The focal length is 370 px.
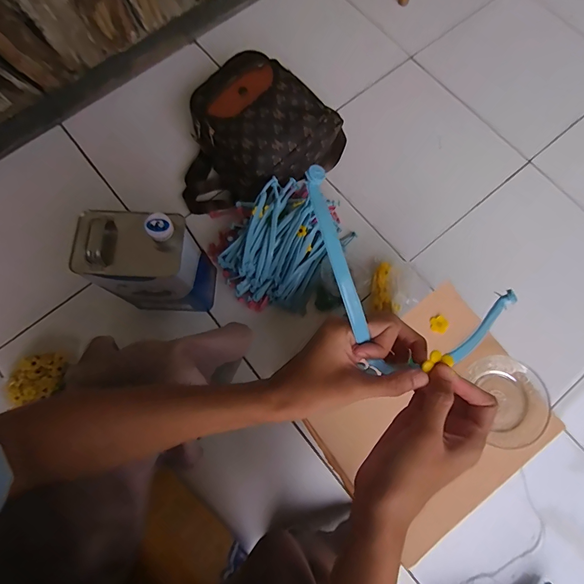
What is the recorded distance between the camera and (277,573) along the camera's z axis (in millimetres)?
344

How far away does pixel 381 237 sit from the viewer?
78.1 cm

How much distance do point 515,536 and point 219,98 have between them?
3.237ft

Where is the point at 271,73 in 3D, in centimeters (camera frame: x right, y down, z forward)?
(-4.0, -43.1, 73.6)

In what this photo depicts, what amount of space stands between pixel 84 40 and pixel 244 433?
2.907 ft

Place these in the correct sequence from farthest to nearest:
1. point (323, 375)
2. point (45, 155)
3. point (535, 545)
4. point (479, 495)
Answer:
point (45, 155) > point (535, 545) > point (479, 495) > point (323, 375)

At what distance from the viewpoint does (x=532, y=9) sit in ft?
3.334

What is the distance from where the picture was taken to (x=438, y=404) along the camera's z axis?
250 mm

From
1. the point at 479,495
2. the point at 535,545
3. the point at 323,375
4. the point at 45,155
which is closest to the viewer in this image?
the point at 323,375

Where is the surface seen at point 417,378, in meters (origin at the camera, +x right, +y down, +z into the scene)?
(0.088, 0.060, 0.260)

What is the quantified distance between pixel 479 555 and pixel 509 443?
33.7 centimetres

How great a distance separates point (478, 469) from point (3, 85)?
3.559 ft

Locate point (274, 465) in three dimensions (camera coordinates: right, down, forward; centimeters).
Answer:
(-3.3, 33.1, 70.9)

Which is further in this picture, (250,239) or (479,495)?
(250,239)

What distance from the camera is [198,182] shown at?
2.725 feet

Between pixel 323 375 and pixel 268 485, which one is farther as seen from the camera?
pixel 268 485

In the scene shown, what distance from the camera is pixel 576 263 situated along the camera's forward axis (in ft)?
2.519

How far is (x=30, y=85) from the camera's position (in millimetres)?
790

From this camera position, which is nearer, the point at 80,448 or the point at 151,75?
the point at 80,448

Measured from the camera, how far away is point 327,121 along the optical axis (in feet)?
2.429

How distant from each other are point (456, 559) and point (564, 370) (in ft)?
1.354

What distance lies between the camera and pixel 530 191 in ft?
2.715

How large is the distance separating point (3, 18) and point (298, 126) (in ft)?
1.896
